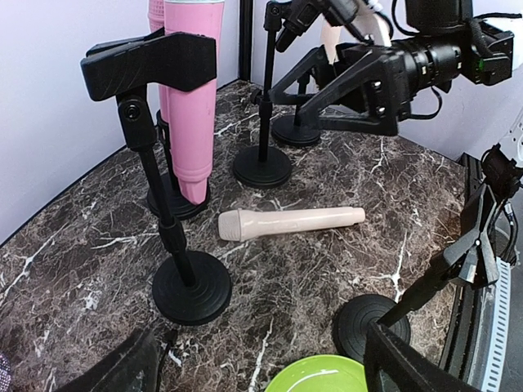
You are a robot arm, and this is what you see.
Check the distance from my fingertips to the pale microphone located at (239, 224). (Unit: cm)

30 centimetres

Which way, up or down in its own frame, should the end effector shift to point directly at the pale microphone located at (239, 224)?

down

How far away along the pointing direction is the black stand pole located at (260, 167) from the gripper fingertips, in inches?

17 inches

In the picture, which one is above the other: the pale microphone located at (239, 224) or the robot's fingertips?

the pale microphone located at (239, 224)

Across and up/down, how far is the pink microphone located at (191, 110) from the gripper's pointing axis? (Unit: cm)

left by 4 centimetres, up by 7 centimetres

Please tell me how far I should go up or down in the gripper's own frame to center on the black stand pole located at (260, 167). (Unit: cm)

down by 7 centimetres

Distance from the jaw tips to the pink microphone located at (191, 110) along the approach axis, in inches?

4 inches

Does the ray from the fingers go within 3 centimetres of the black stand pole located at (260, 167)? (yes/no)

no

